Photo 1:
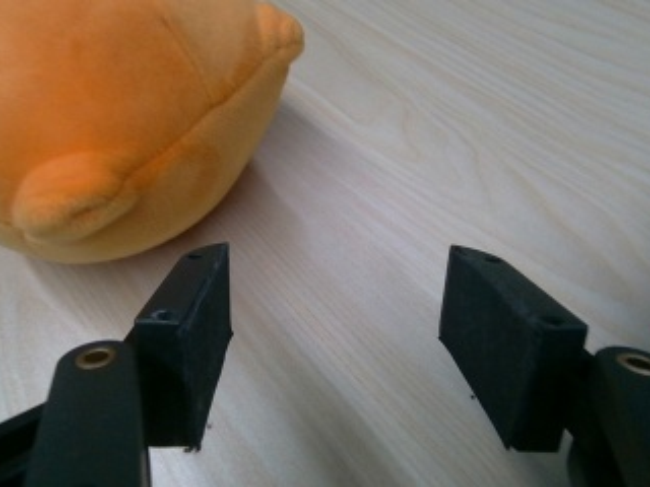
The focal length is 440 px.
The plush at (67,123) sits 11 cm from the camera.
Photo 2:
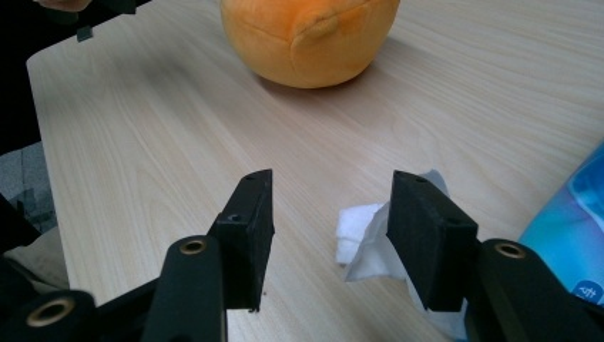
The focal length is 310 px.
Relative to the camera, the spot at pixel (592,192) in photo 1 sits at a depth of 19 cm.
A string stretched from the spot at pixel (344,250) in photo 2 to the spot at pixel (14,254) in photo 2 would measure 35 cm.
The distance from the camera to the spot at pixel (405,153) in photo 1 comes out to 20 cm.
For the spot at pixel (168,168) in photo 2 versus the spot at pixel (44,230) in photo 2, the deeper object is the spot at pixel (44,230) in photo 2.
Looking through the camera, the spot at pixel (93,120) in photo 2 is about 32 cm away.
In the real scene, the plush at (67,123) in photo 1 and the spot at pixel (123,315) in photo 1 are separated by 7 cm, point to point.
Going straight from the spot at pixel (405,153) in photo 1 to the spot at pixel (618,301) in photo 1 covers 10 cm.
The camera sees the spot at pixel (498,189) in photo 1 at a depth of 19 cm.
